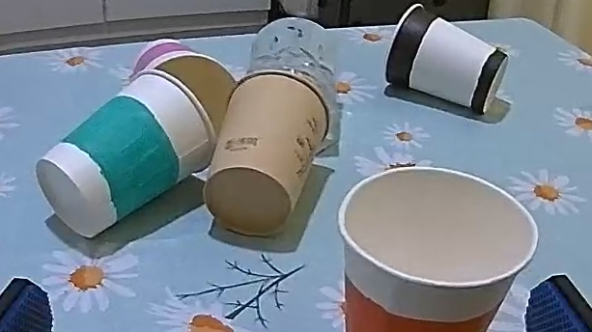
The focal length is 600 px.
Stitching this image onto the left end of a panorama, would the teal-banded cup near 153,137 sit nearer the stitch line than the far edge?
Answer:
no
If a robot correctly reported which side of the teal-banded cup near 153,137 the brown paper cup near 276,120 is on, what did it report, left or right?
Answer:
right
